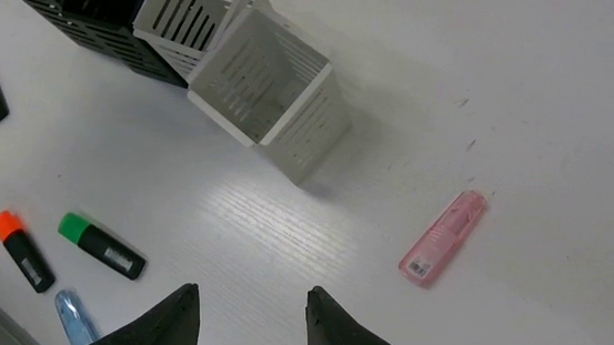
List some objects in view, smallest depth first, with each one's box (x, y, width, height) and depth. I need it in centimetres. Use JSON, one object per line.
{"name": "pink eraser", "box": [399, 191, 88, 96], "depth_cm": 33.5}
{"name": "white plastic basket", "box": [188, 9, 163, 175], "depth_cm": 37.5}
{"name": "green and black highlighter", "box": [58, 213, 89, 67], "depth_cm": 43.9}

